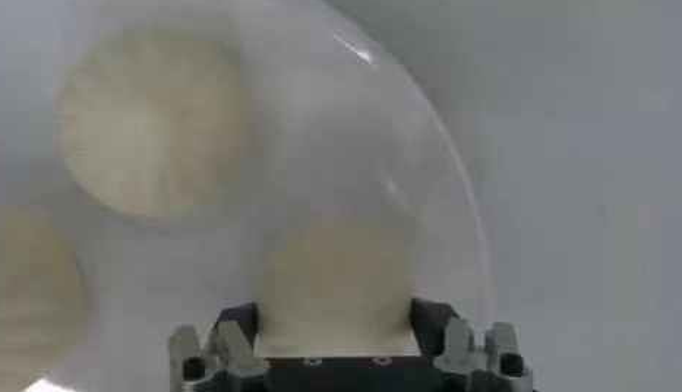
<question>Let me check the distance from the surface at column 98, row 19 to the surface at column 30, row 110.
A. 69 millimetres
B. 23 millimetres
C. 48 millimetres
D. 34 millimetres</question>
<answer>C.</answer>
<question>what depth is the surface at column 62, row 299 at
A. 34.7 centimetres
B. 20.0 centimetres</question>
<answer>B.</answer>
